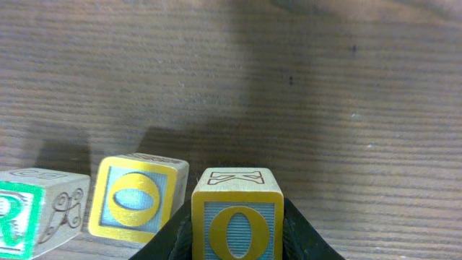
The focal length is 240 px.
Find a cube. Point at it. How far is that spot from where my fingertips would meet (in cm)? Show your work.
Where the fingertips would meet: at (230, 213), depth ≈ 9.5 cm
Cube: at (238, 198), depth ≈ 7.5 cm
Ahead = object depth - fingertip depth = 7.5 - 9.5 = -2.0 cm
Right of the fingertips ≈ 0.3 cm
Down from the fingertips ≈ -1.2 cm
Straight-line distance = sqrt(ahead^2 + right^2 + down^2) = sqrt((-2.0)^2 + 0.3^2 + (-1.2)^2) = 2.4 cm
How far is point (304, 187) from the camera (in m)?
0.119
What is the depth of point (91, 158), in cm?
11.7
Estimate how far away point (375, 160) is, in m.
0.121
